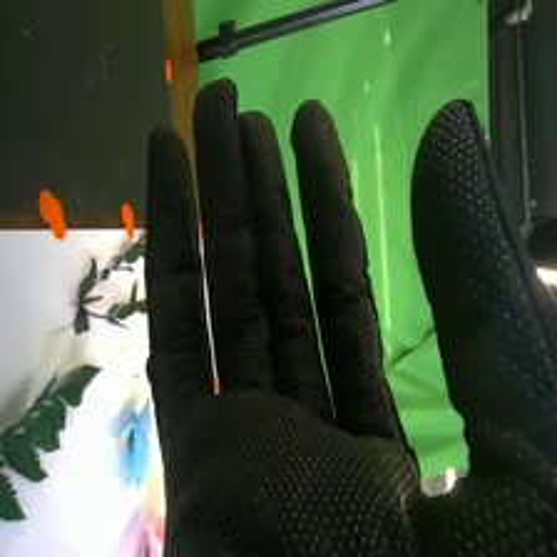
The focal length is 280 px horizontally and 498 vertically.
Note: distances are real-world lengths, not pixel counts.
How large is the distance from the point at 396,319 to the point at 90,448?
129.0cm

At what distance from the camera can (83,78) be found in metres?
0.236

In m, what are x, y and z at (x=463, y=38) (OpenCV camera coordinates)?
(0.878, -0.644, 1.338)

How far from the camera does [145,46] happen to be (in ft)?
1.088

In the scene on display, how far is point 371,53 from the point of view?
1367 mm

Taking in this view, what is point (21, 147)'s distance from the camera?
18.2 centimetres

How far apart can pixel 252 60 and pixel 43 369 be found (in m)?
1.352

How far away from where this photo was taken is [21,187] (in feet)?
0.593

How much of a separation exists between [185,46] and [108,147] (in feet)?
0.788

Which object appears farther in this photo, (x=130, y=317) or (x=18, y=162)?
(x=130, y=317)

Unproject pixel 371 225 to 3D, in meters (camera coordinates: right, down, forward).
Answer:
(0.437, -0.140, 1.356)

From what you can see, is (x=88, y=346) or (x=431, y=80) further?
(x=431, y=80)

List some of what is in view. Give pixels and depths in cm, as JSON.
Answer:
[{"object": "soft blue bloom", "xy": [133, 441], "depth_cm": 27.4}]

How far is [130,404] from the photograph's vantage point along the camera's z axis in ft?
0.903

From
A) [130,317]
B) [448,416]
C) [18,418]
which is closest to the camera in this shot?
[18,418]

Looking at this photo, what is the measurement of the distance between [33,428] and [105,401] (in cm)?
6.3

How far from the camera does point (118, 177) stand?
27.1cm

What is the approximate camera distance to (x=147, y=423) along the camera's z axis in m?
0.298
